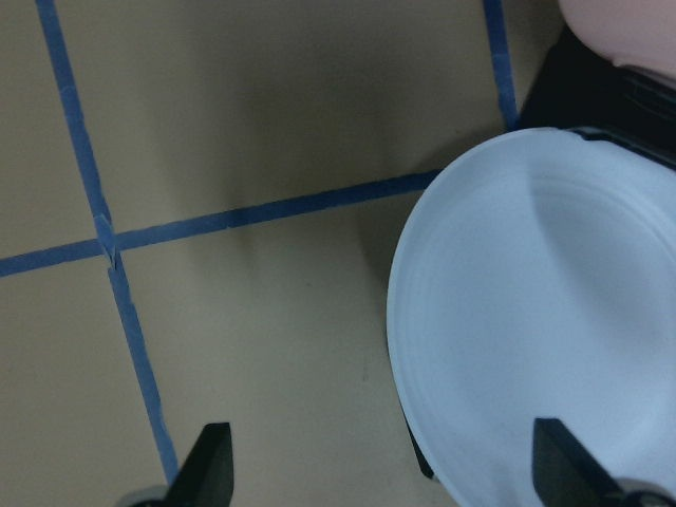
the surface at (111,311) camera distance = 28.3 centimetres
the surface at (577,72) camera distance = 26.3 centimetres
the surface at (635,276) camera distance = 27.0 centimetres
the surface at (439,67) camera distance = 27.3 centimetres
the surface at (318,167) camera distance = 27.9 centimetres
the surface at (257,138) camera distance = 27.6 centimetres
